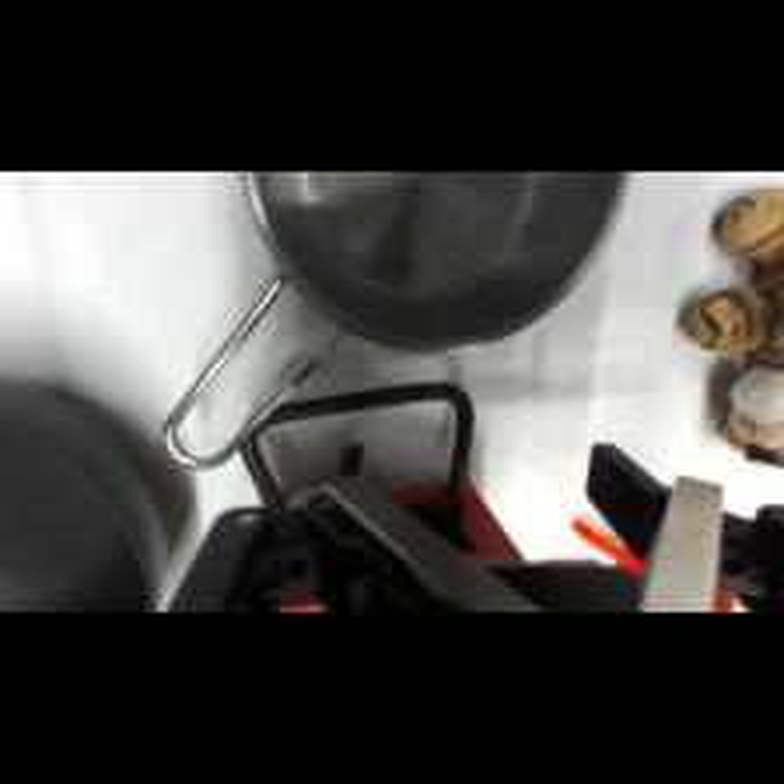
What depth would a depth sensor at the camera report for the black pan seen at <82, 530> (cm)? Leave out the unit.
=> 22.2
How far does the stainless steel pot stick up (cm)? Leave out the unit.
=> 5.6
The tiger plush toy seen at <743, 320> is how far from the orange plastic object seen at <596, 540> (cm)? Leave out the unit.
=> 13.8
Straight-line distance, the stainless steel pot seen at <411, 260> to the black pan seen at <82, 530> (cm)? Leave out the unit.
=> 21.9
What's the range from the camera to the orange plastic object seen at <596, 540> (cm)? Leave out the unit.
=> 24.8
